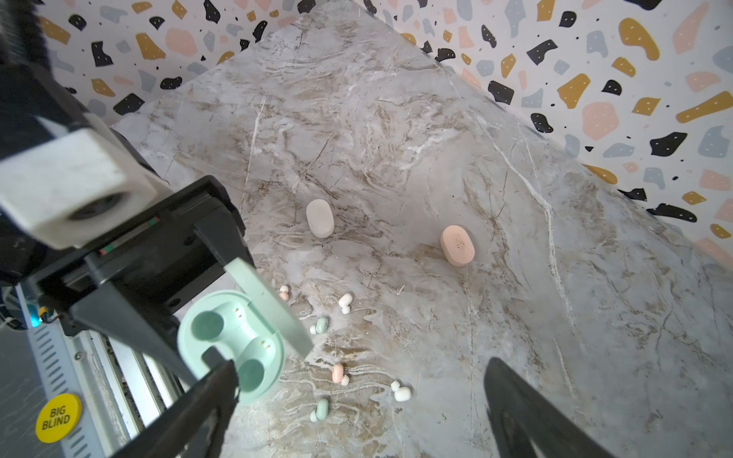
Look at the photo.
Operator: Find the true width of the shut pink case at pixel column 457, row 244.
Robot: Somewhere near 46 mm.
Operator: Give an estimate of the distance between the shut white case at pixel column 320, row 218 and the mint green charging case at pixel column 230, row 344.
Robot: About 288 mm.
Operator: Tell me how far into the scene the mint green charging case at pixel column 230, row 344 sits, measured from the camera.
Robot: I'd estimate 132 mm.
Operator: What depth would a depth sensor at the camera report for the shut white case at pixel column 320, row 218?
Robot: 411 mm or so.
